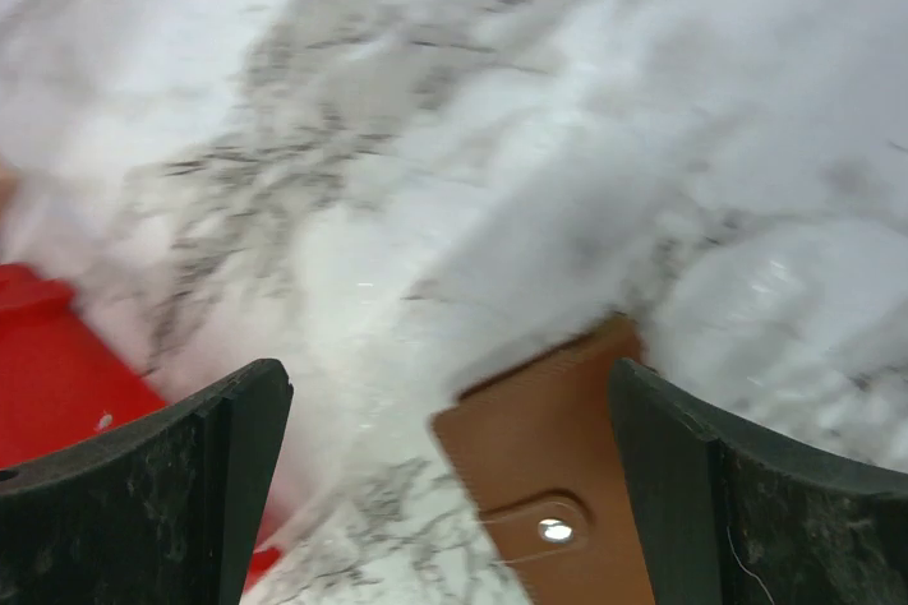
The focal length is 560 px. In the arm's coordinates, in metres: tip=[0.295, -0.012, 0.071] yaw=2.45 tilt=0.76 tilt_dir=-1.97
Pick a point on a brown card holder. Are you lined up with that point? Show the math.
Brown card holder: at (526, 439)
Spot straight below the gripper: (489, 331)
Offset right in the picture ≈ 0.017 m
Offset up in the picture ≈ -0.033 m
Picture right, in the arm's axes = (cos(yaw), sin(yaw)) = (cos(2.45), sin(2.45)) = (-0.770, 0.638)
Picture up, in the arm's axes = (-sin(yaw), cos(yaw)) = (-0.638, -0.770)
Move = offset right × picture right + offset up × picture up = 0.017 × (-0.770, 0.638) + (-0.033) × (-0.638, -0.770) = (0.008, 0.036) m
Target = tip + move = (0.295, -0.012) + (0.008, 0.036) = (0.303, 0.024) m
Length of the move = √(0.008² + 0.036²) = 0.037 m
Lined up (within 0.02 m)? 0.037 ≥ 0.02, so no
